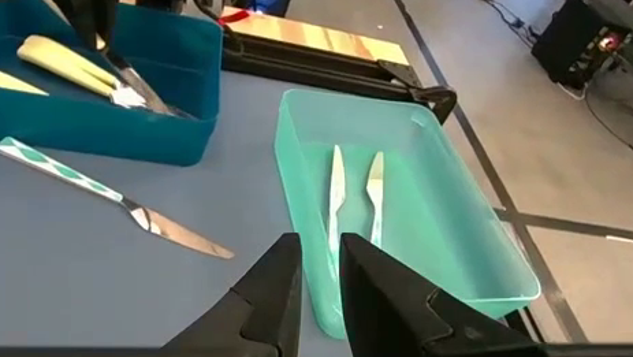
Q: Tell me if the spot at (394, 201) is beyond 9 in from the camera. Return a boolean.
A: True
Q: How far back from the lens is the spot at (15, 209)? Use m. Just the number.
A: 0.343
